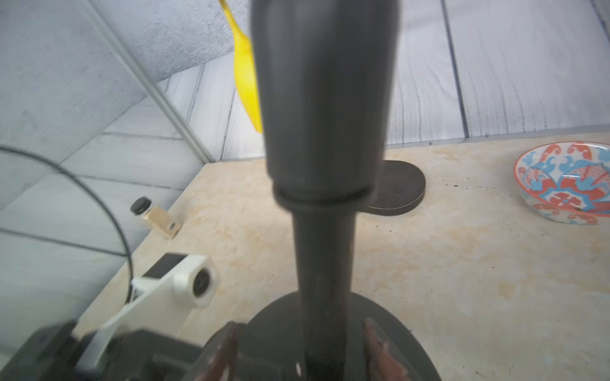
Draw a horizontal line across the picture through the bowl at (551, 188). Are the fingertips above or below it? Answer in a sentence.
The fingertips appear below the bowl at (551, 188) in the picture.

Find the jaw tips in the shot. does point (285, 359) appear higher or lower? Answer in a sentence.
In the shot, point (285, 359) appears lower than the jaw tips.

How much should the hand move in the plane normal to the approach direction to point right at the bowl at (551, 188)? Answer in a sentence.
The gripper should go 0.342 m to the right and 0.026 m down.

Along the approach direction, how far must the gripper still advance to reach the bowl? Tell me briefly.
Roughly 0.211 m.

